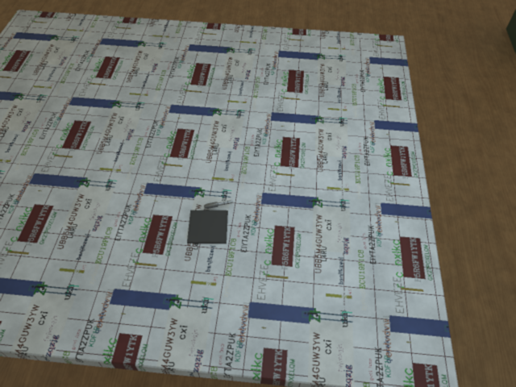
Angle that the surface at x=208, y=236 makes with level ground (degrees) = 0
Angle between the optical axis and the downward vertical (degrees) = 37
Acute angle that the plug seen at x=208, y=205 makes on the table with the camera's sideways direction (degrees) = 13
